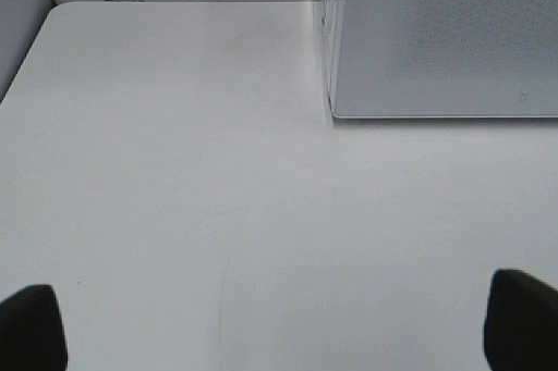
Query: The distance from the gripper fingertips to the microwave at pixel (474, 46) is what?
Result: Roughly 41.9 cm
